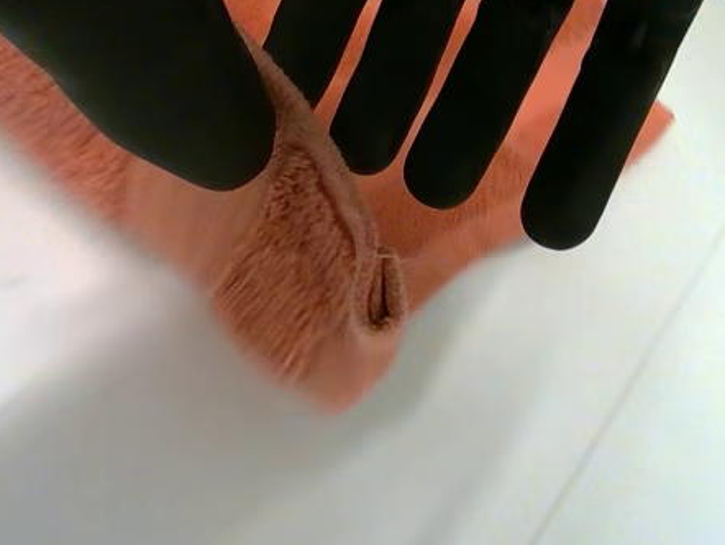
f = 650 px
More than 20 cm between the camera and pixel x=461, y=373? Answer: yes
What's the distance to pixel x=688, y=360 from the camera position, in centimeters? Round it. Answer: 33 cm
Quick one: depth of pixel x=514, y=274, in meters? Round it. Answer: 0.28 m
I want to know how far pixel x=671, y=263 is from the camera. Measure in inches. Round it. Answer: 14 in
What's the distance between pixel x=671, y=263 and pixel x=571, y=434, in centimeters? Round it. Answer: 13 cm
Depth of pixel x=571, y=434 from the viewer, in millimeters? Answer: 275 mm
